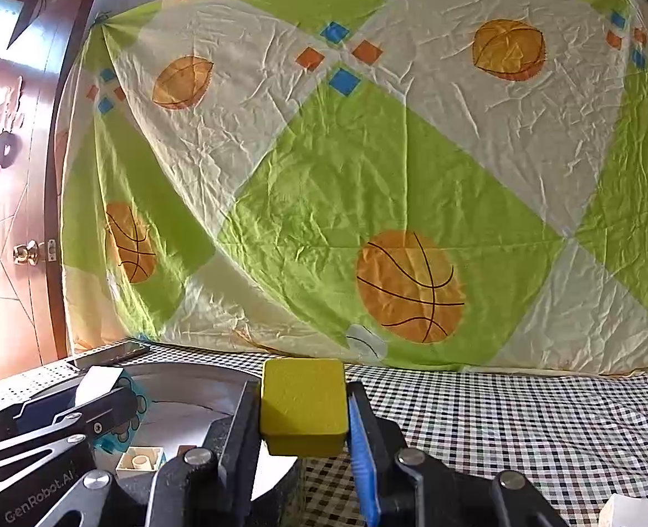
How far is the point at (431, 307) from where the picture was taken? Its depth is about 454 mm.
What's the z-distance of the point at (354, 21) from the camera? Roughly 448 mm from the viewpoint.
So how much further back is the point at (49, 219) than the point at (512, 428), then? About 322 mm.
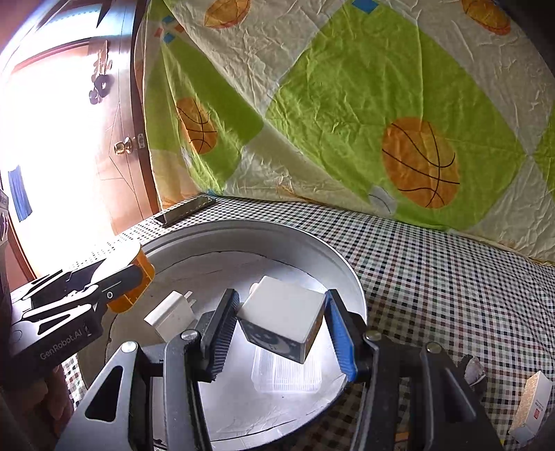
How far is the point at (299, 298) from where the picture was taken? Its depth is about 104 mm.
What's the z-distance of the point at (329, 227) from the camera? Roughly 379 mm from the viewpoint.
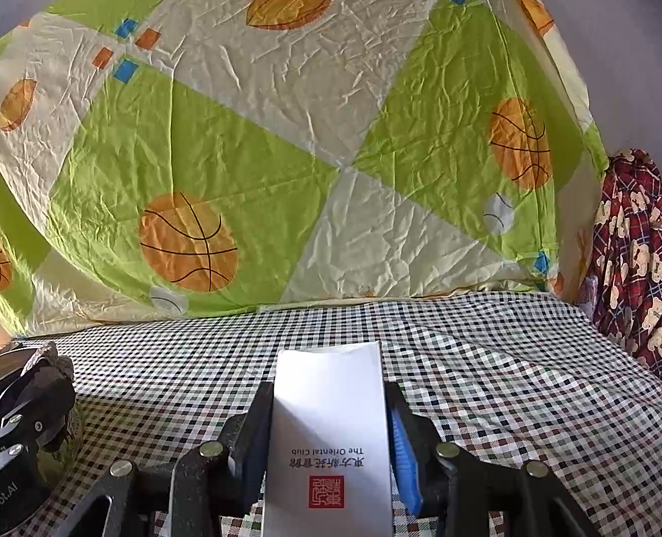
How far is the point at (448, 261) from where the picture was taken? Its depth is about 456 mm.
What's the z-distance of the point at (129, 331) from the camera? Roughly 430 mm from the viewpoint.
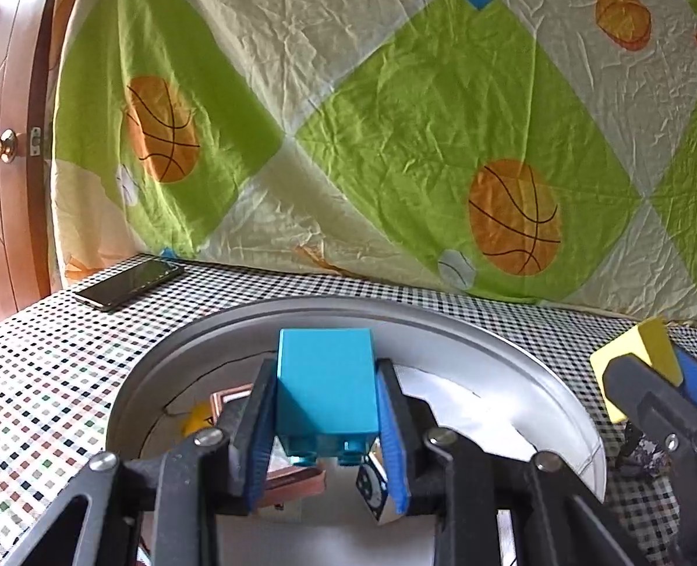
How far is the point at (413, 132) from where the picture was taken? Its depth is about 412 mm.
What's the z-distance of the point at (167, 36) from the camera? Roughly 372 mm from the viewpoint.
